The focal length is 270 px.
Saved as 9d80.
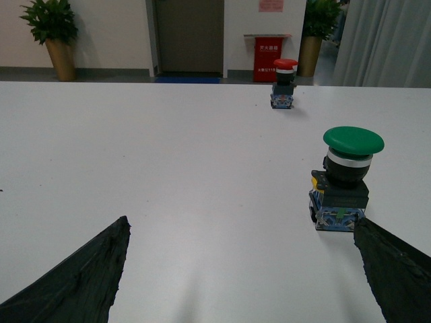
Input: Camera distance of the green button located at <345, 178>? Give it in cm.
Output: 17.6 cm
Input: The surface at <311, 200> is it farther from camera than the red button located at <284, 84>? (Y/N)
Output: N
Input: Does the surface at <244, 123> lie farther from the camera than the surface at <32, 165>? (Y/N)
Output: Y
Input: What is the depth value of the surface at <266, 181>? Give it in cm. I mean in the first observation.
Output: 27.6 cm
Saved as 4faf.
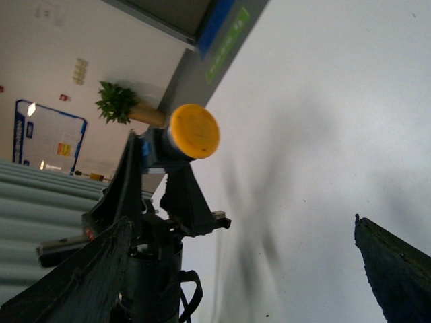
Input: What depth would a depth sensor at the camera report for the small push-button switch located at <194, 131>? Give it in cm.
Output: 17.3 cm
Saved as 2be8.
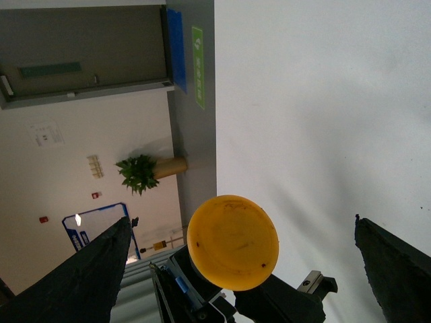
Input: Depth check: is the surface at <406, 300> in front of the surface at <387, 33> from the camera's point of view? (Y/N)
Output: Y
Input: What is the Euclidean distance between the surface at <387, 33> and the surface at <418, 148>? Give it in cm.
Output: 7.5 cm
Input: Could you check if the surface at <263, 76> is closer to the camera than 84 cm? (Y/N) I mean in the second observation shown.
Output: Y
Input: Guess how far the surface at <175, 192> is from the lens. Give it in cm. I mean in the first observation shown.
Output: 26.0 cm
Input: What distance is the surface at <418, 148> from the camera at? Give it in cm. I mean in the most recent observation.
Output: 16.5 cm
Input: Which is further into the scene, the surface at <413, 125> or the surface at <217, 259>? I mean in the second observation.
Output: the surface at <217, 259>
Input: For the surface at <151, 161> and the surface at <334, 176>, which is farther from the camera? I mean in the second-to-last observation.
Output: the surface at <334, 176>
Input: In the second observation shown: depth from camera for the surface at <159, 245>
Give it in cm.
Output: 21.5 cm
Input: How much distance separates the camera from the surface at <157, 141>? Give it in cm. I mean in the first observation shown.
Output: 35.4 cm
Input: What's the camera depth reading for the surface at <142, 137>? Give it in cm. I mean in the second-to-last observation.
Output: 20.8 cm
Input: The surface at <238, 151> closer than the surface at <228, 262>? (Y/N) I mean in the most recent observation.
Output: N
